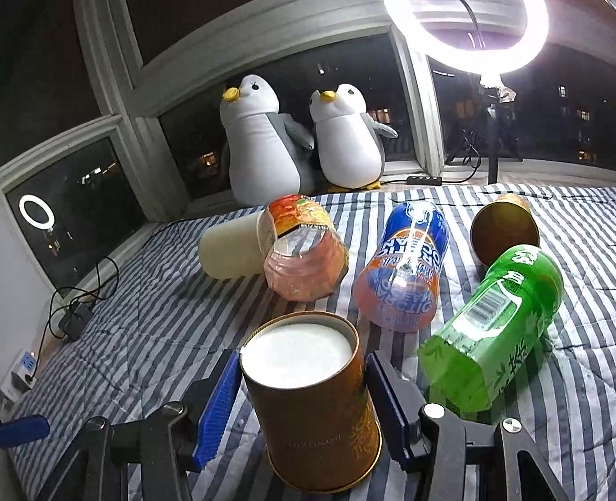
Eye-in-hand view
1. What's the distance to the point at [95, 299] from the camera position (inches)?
Looks like 17.0in.
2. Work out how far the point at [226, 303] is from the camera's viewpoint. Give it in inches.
That's 11.9in.
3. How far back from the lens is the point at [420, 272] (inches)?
The point at [420, 272] sits about 7.2in away.
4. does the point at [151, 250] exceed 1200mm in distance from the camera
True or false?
false
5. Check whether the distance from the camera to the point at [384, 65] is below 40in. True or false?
true
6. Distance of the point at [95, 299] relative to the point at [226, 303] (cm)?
My estimate is 35.7cm.
